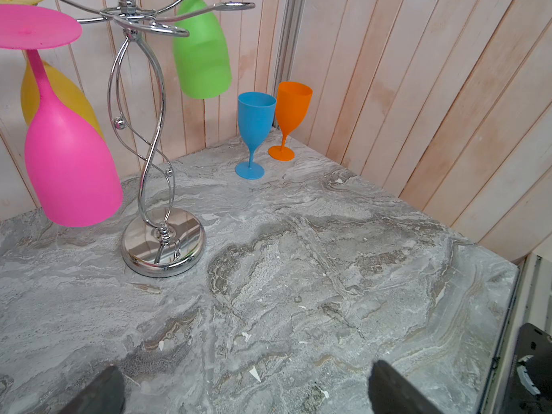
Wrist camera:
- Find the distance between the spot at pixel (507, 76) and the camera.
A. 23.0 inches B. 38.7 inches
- A
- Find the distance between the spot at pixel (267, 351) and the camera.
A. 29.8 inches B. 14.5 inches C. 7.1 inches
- B
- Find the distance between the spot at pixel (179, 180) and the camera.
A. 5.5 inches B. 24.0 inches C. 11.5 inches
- B
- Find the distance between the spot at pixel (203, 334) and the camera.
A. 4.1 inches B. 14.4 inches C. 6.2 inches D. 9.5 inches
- B
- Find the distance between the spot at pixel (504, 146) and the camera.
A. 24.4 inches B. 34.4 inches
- A
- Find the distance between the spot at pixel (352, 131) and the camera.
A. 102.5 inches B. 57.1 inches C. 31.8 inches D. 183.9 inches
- C
